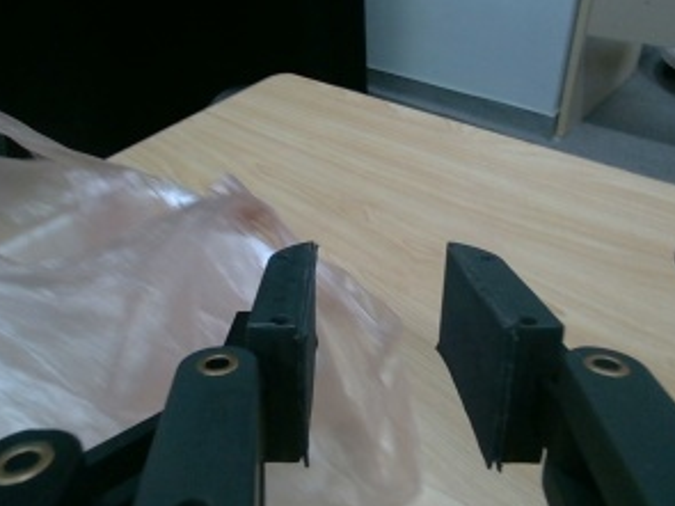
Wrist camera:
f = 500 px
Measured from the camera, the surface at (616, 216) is 396 mm away.
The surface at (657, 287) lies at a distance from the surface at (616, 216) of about 79 mm.
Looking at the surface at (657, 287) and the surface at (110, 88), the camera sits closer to the surface at (657, 287).
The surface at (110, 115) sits 1169 mm from the camera.
